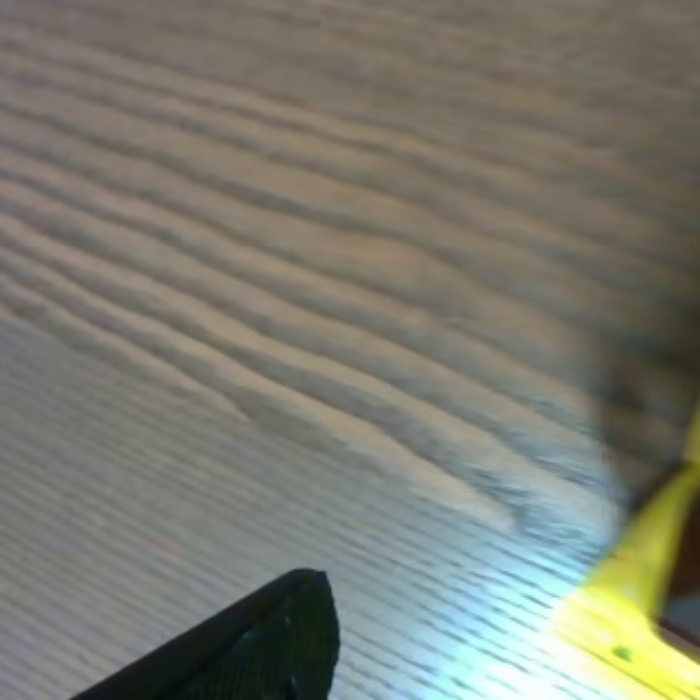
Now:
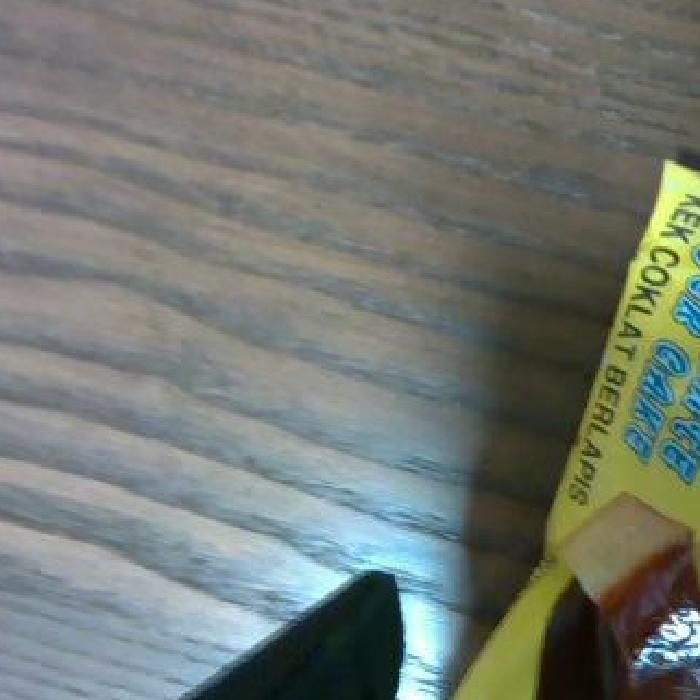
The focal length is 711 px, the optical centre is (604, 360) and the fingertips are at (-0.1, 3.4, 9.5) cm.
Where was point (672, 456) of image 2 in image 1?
out of view
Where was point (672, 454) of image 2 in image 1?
out of view
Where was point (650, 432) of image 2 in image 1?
out of view
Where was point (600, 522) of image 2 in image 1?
out of view
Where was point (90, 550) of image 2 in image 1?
[365, 425]
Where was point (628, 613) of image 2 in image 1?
out of view
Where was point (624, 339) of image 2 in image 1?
out of view
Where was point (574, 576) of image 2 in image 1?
out of view
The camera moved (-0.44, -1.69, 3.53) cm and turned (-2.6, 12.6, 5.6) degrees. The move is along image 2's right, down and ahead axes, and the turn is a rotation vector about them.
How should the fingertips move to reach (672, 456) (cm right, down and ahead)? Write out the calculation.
In image 1: out of view, so can't triangulate
Estimated depth ≈ 9.2 cm
Right of the camera = (x - centre x) · depth / focal length = (672 - 604) · 9.2 / 711 = 0.9 cm
Down from the camera = (y - centre y) · depth / focal length = (456 - 360) · 9.2 / 711 = 1.2 cm
From the fingertips = (right, down, depth) - fingertips = (0.9, 1.2, 9.2) - (-0.1, 3.4, 9.5) = (1.0, -2.2, -0.3) cm
Between the fingers? no
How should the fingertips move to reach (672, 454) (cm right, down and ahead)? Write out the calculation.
In image 1: out of view, so can't triangulate
Estimated depth ≈ 9.2 cm
Right of the camera = (x - centre x) · depth / focal length = (672 - 604) · 9.2 / 711 = 0.9 cm
Down from the camera = (y - centre y) · depth / focal length = (454 - 360) · 9.2 / 711 = 1.2 cm
From the fingertips = (right, down, depth) - fingertips = (0.9, 1.2, 9.2) - (-0.1, 3.4, 9.5) = (1.0, -2.2, -0.3) cm
Between the fingers? no
